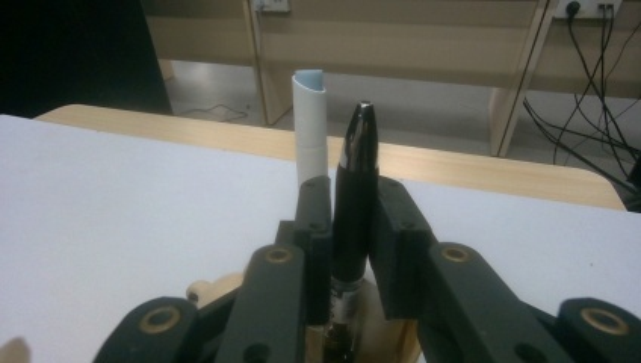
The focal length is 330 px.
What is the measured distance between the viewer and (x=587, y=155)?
153.2 centimetres

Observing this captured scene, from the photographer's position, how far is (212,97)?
88.35 inches

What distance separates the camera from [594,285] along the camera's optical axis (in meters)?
0.218

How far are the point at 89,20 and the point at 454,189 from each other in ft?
4.212

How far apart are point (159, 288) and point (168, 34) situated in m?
1.837

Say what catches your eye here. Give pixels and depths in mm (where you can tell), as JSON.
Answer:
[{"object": "holder", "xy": [219, 291]}, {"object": "black pen", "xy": [360, 129], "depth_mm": 86}, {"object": "white pen", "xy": [310, 129], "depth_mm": 124}]

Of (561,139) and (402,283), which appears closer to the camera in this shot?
(402,283)

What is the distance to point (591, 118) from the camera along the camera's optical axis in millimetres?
1713

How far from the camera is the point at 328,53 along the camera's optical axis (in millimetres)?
1514

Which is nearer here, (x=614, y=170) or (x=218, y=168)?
(x=218, y=168)

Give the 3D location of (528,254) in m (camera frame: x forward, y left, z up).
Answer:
(0.241, -0.154, -0.054)

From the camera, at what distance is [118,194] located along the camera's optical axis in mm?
324

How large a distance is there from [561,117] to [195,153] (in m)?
2.075

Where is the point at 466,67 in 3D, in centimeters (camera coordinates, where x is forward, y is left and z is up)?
(137.4, -61.4, 48.0)

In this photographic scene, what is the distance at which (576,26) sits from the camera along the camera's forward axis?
1.156m

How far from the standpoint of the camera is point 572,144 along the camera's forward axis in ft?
5.266

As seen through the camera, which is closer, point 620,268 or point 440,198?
point 620,268

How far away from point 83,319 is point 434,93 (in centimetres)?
225.1
